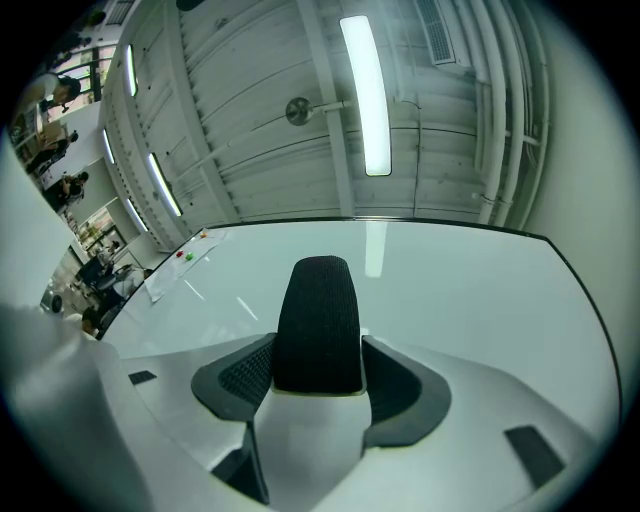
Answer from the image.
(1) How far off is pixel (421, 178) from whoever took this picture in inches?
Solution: About 43.1 inches.
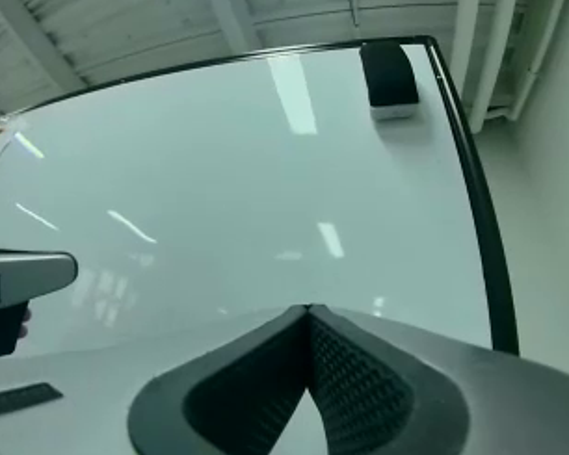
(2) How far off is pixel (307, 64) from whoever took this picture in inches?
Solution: About 13.7 inches.
